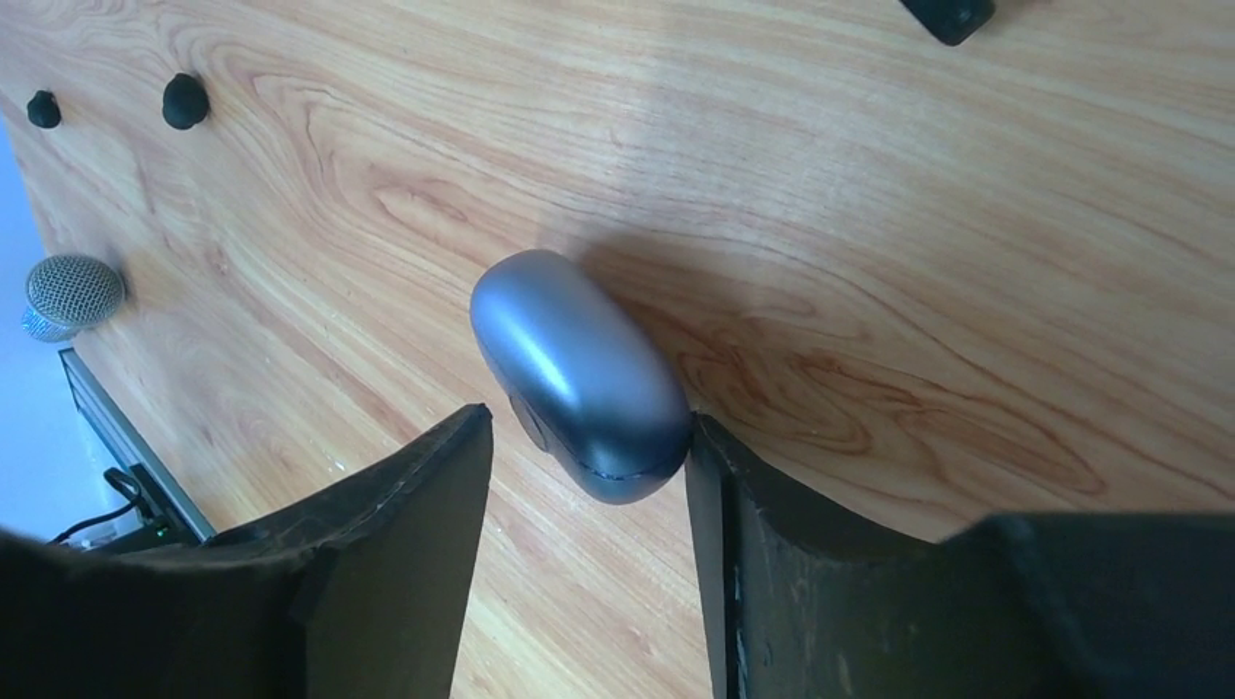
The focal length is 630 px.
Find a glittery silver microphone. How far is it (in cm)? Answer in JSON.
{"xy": [75, 287], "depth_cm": 41.3}
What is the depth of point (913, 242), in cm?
10.9
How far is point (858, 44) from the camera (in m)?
0.105
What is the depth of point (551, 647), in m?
0.226
